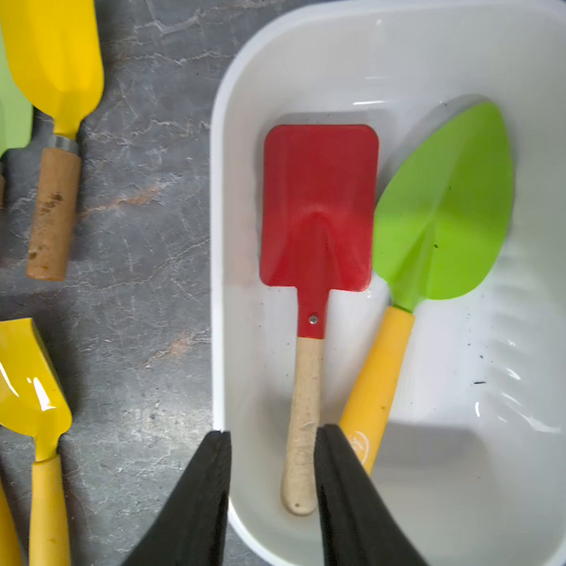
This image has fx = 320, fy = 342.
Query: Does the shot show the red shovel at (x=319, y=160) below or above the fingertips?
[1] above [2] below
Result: 1
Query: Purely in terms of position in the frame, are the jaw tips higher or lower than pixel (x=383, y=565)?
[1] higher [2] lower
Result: 1
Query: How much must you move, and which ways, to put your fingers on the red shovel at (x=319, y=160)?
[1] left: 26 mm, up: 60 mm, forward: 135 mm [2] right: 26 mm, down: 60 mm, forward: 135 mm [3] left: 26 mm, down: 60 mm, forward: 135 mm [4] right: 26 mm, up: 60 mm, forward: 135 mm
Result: 4
